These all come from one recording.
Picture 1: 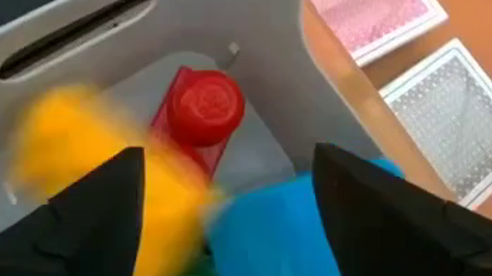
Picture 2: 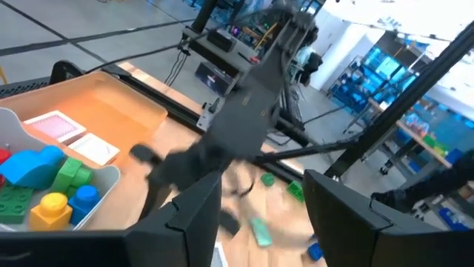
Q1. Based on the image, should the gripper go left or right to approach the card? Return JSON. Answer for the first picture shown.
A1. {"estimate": "right"}

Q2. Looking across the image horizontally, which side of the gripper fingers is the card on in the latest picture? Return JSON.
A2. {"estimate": "left"}

